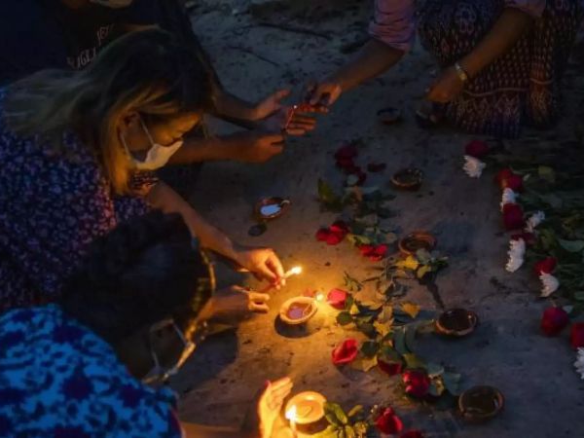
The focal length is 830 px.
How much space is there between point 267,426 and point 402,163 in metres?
2.17

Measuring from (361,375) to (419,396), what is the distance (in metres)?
0.31

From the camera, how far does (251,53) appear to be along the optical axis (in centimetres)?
614

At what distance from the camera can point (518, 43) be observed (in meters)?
4.32

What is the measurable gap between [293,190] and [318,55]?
165 cm

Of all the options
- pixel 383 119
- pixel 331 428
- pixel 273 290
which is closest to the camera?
pixel 331 428

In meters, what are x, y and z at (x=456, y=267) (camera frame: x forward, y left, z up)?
(3.86, -0.77, -0.23)

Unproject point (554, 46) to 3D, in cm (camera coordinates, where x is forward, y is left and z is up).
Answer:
(429, -138, 91)

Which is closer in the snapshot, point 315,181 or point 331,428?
point 331,428

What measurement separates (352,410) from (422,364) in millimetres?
345

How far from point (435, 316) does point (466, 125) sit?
4.91 feet

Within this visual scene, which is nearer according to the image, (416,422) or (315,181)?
(416,422)

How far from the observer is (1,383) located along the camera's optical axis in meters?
1.84

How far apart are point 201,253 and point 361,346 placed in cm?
158

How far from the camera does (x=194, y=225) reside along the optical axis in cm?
378

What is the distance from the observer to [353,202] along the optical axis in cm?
439

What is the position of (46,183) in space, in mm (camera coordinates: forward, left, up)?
(2552, 739, 107)

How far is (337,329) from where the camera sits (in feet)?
12.0

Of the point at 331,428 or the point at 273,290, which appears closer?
the point at 331,428

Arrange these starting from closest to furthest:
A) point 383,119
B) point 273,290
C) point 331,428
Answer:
point 331,428 < point 273,290 < point 383,119

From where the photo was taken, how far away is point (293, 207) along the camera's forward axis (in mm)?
4497

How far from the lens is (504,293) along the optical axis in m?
3.65

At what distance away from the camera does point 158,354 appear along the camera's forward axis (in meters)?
2.04
